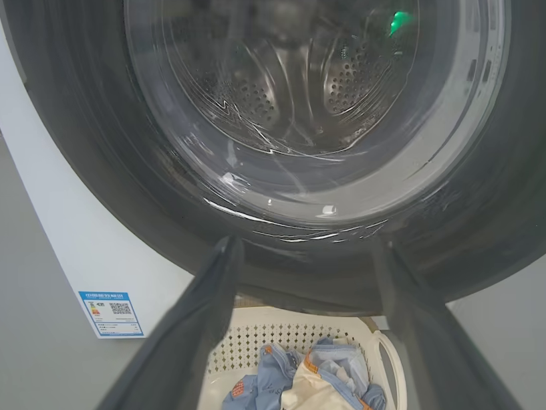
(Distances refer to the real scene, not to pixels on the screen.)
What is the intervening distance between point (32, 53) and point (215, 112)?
0.158m

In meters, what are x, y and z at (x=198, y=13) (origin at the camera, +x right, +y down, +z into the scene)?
(-0.069, -0.178, 0.308)

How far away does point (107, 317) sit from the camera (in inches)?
20.00

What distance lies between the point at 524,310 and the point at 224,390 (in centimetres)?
56.0

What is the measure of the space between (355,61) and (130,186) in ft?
0.872

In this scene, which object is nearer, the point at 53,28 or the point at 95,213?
the point at 53,28

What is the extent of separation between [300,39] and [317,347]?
1.239 feet

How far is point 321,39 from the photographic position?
1.085ft

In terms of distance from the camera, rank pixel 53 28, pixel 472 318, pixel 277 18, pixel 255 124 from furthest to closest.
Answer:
pixel 472 318 → pixel 255 124 → pixel 277 18 → pixel 53 28

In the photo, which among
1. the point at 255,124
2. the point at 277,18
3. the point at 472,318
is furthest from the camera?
the point at 472,318

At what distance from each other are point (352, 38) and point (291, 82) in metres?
0.079

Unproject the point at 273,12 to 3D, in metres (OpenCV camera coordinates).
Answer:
(-0.001, -0.187, 0.315)

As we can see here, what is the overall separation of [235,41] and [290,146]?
0.421 ft

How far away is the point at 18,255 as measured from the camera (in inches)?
27.79

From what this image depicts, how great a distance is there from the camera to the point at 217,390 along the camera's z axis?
19.34 inches

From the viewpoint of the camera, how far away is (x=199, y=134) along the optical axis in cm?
36.5

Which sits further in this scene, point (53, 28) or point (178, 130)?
point (178, 130)

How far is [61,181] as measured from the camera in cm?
37.3

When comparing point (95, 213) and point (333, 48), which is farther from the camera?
point (95, 213)

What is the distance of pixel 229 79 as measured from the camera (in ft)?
1.159

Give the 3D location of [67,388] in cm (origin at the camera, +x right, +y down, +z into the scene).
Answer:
(-28.1, 25.2, 50.0)

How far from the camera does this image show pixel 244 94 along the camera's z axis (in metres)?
0.364

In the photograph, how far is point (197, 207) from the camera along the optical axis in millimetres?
362
